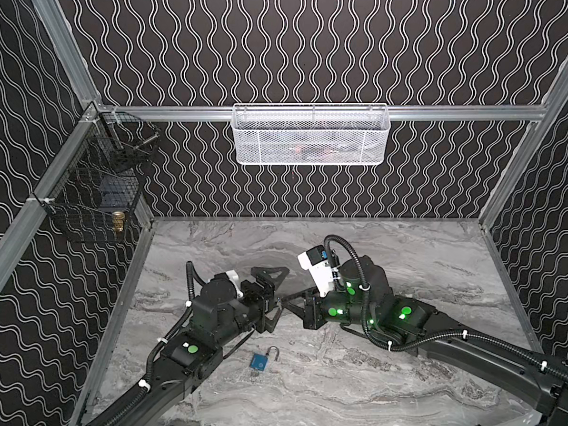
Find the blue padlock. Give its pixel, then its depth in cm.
(259, 362), 90.2 cm
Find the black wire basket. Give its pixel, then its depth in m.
(94, 197), 0.945 m
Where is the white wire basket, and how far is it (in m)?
(353, 138), 0.958 m
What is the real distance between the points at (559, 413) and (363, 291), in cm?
27.8
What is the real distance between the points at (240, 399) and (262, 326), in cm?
26.4
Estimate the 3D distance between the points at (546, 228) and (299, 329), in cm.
72.1
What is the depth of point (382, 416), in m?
0.833
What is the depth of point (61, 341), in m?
0.816
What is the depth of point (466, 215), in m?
1.255
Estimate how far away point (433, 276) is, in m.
1.077
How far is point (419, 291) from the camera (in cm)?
104.5
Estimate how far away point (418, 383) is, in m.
0.877
